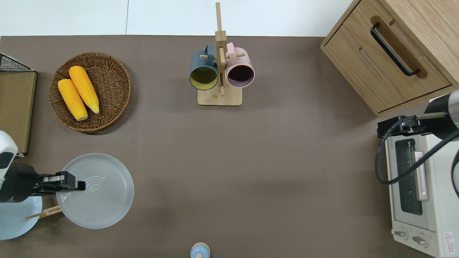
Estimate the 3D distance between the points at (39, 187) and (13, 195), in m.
0.052
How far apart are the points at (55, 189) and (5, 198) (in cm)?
8.7
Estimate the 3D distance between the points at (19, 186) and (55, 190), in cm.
7.7
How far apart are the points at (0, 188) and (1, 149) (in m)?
0.085
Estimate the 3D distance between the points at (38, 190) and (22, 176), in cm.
5.5
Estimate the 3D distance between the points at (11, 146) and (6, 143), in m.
0.010
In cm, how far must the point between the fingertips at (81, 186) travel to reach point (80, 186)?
2.3
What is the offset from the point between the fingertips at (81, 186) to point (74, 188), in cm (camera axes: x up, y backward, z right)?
0.2, 2.9, 0.0
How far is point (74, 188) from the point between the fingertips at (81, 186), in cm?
2.9
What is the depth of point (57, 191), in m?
0.527
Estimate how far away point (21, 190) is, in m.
0.452
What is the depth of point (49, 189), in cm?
51.0
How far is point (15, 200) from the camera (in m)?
0.457
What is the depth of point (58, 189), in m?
0.528
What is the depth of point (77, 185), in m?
0.572
